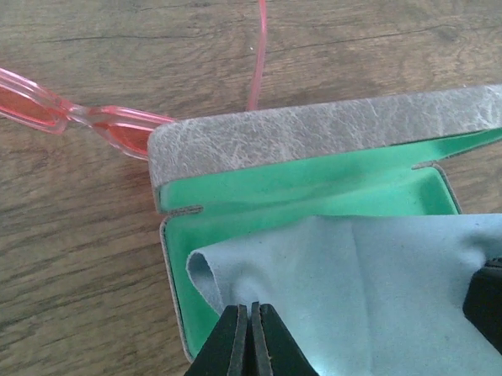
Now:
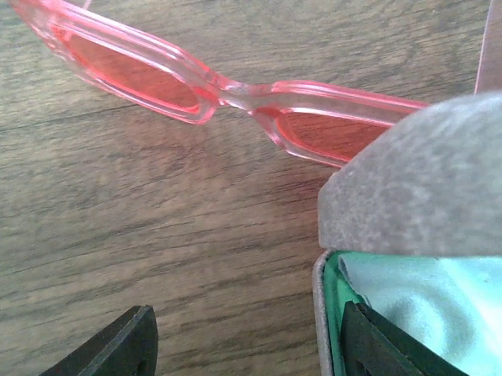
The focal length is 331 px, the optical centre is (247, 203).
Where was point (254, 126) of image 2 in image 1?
[103, 135]
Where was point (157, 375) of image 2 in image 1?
[26, 317]
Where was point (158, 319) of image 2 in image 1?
[27, 276]
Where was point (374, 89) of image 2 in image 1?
[190, 110]
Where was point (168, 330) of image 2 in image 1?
[36, 284]
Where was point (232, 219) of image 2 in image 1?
[86, 201]
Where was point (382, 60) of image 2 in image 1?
[197, 90]
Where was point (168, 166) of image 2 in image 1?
[33, 165]
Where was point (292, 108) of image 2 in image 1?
[117, 124]
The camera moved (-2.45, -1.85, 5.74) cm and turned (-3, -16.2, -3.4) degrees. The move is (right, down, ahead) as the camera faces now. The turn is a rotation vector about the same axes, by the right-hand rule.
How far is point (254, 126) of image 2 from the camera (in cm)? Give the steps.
Match in image 1: (103, 135)
Lens distortion: small
Corrected for the turn = (103, 135) rotated by (3, 16.2, 3.4) degrees = (208, 117)
Parallax in x = 208 - 254 = -46 px
Pixels from centre = 208 - 247 = -39 px
Depth = (focal length * move right - pixels from centre * move ahead) / parallax = (331 * (-2.45) - (-39) * 5.74) / (-46) = (-810.95 - (-223.86)) / (-46) = -587.09 / (-46) = 12.8 cm
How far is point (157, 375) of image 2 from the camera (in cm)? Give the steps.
Match in image 1: (26, 317)
Lens distortion: small
Corrected for the turn = (26, 317) rotated by (3, 16.2, 3.4) degrees = (140, 276)
Parallax in y = 276 - 375 = -99 px
Pixels from centre = 276 - 203 = 73 px
Depth = (focal length * move down - pixels from centre * move ahead) / parallax = (331 * (-1.85) - 73 * 5.74) / (-99) = (-612.35 - 419.02) / (-99) = -1031.37 / (-99) = 10.4 cm
